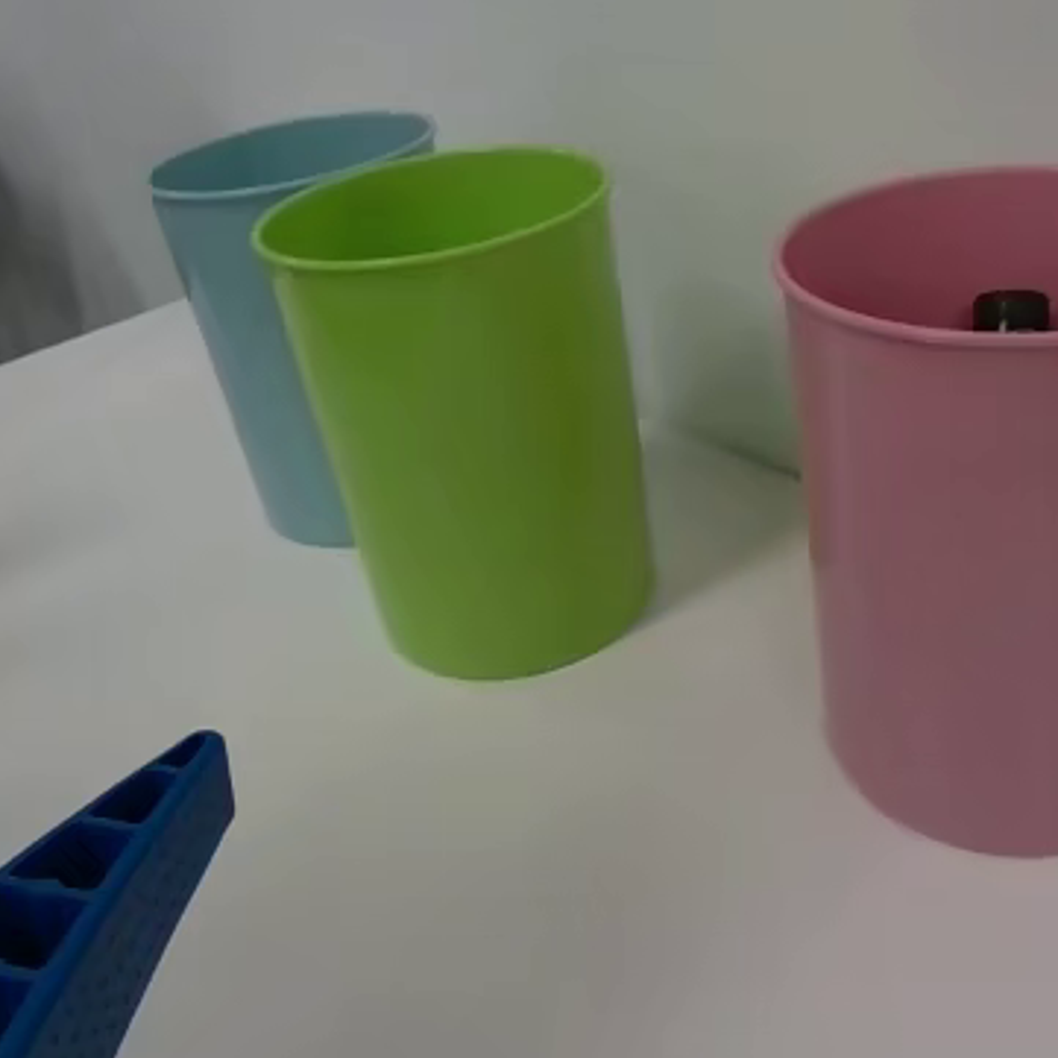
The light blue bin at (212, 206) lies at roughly 586 mm from the camera.
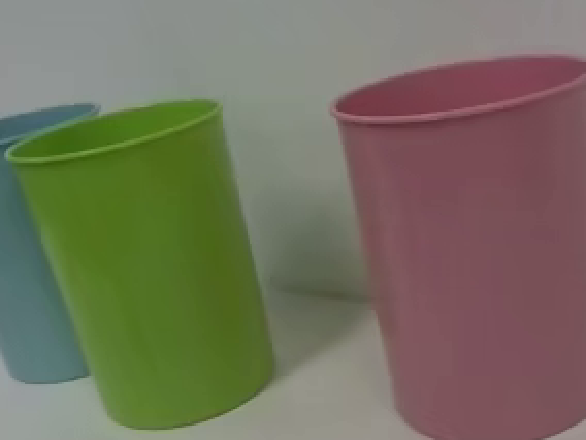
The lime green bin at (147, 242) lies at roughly 570 mm from the camera.
